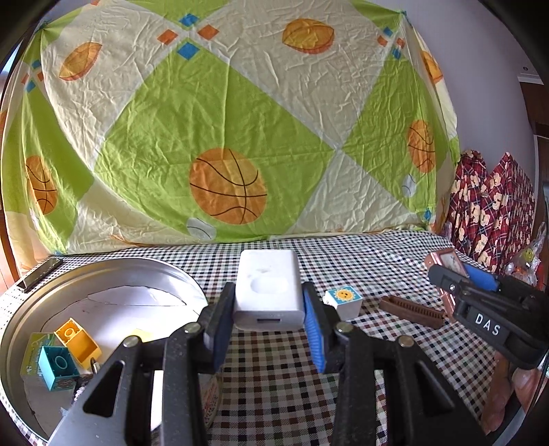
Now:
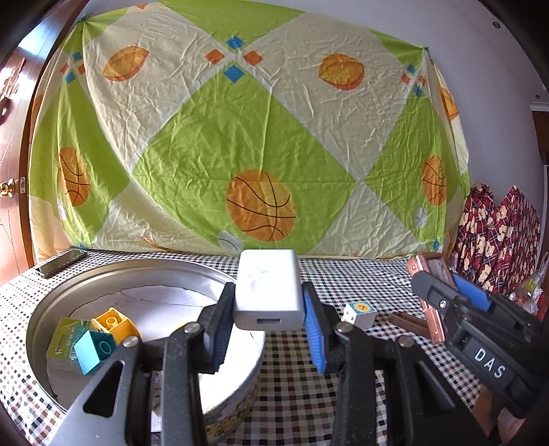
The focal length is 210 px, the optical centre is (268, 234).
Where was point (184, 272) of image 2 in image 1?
[143, 270]
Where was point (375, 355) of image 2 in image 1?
on the gripper
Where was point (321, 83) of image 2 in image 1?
[285, 49]
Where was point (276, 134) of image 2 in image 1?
[237, 107]
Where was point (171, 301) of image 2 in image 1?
[134, 302]
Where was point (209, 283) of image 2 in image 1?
[168, 279]
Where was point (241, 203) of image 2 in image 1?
[205, 186]
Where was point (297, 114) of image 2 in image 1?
[260, 83]
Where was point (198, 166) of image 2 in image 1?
[156, 152]
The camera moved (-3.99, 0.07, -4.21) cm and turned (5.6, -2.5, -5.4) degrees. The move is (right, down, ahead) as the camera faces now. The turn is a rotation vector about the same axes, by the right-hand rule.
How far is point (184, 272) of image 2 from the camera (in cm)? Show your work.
Match in image 1: (143, 270)
Lens distortion: too large to triangulate
Depth: about 29.1 cm
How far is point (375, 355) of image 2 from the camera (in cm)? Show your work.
Match in image 1: it moves with the camera, so can't triangulate
Depth: about 6.4 cm
